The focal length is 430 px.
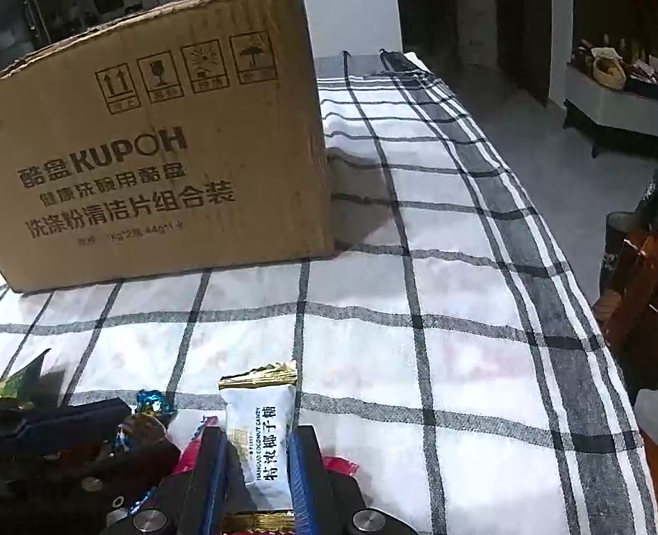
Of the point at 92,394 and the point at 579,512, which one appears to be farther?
the point at 92,394

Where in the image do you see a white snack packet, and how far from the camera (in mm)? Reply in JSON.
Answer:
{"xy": [262, 437], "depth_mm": 117}

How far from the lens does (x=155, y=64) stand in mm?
165

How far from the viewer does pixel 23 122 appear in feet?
0.561

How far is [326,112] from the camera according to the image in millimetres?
436

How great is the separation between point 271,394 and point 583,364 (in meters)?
0.152

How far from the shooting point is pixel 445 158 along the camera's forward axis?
1.099 ft

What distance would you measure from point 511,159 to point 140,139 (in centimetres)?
195.9

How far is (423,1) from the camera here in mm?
2879

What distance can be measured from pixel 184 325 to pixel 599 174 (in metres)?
2.131

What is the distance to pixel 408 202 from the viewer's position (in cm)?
28.9

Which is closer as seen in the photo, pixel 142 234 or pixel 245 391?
pixel 245 391

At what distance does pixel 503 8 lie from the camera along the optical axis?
103.34 inches

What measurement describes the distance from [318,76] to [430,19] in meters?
3.096

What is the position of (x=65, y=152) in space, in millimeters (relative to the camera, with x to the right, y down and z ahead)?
(-133, -65, 187)

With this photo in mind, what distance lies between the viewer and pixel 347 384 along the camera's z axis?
18.5cm

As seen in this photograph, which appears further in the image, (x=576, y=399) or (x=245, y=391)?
(x=576, y=399)

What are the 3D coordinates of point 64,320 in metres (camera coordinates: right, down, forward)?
(-0.167, 0.030, 0.233)
